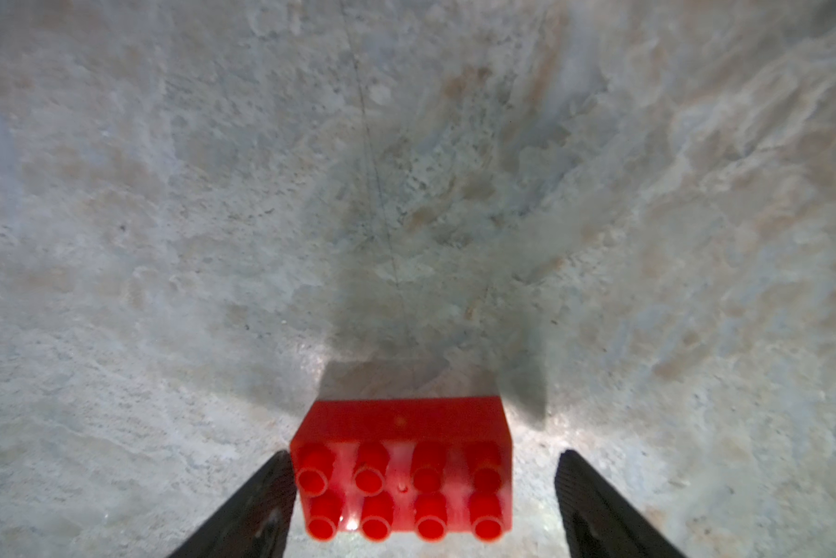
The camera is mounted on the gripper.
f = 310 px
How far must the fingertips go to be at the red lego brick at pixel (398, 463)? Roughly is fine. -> 12 millimeters.
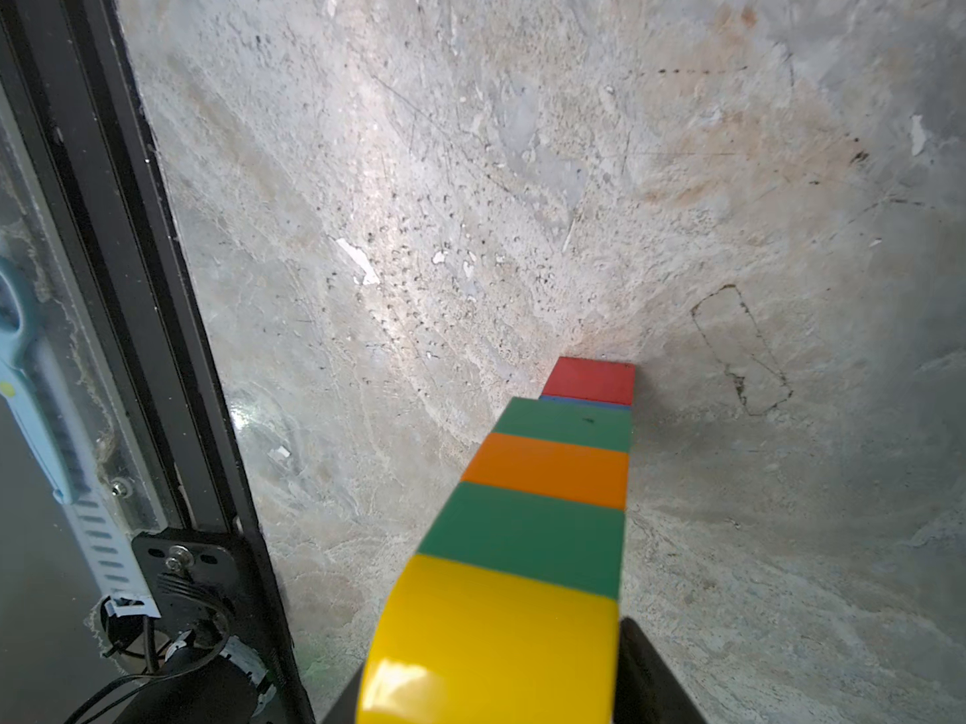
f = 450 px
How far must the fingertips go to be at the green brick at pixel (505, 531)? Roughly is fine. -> 35 millimeters.
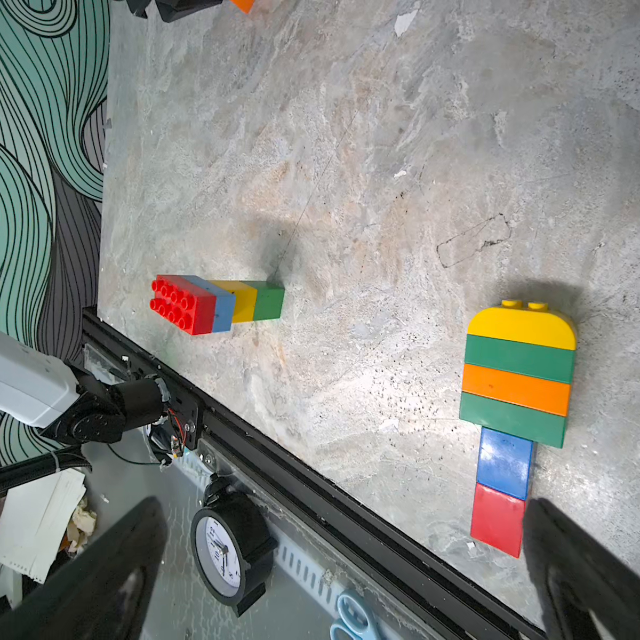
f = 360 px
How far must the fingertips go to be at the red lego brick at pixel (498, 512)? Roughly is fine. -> 198 millimeters.
